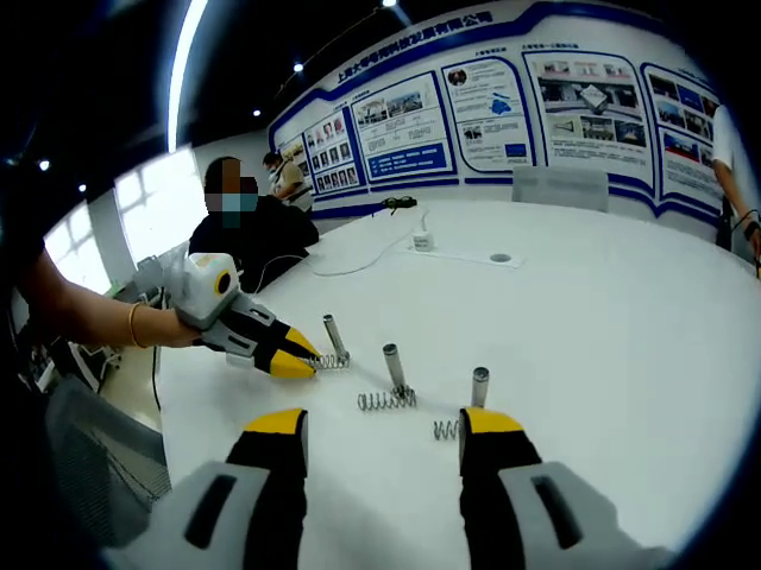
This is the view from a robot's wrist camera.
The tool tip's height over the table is 8 cm.
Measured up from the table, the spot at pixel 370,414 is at 0 cm.
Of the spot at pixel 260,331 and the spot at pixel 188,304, the spot at pixel 188,304 is higher.
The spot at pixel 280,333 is 5 cm above the table.
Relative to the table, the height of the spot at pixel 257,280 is 2 cm.
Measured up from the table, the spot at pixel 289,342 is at 4 cm.
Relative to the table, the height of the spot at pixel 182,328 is 10 cm.
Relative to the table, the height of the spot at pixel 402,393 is 0 cm.
